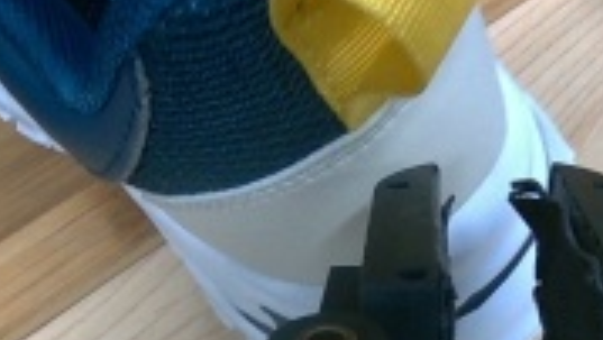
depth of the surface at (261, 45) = 4 inches
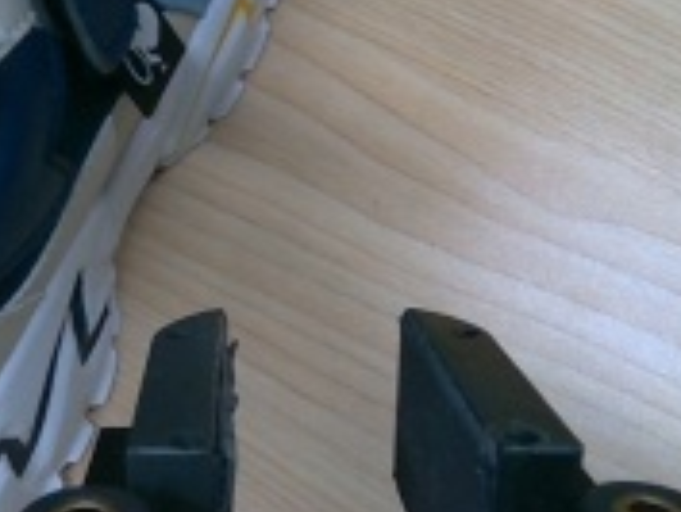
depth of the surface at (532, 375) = 7 inches
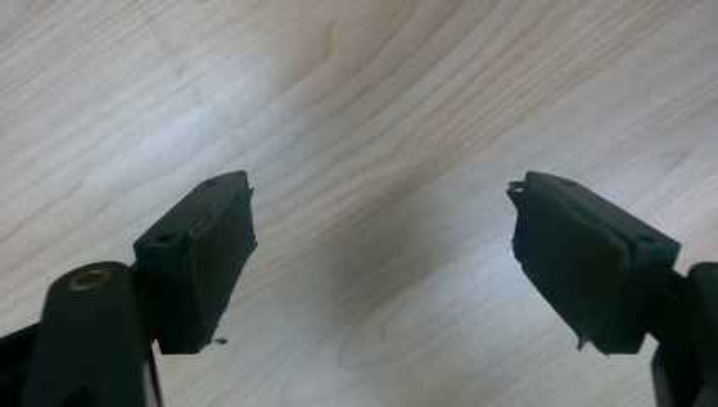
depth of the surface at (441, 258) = 6 inches
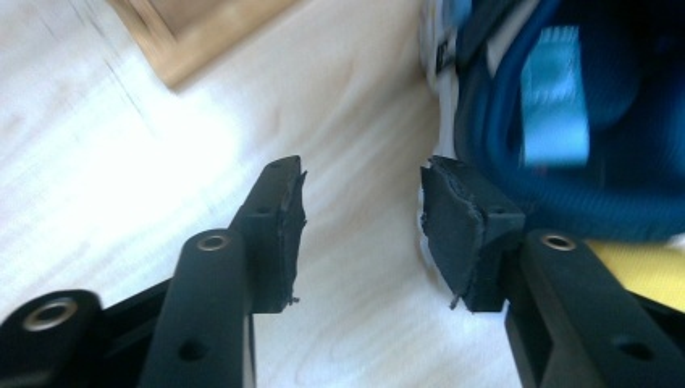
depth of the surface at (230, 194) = 8 inches
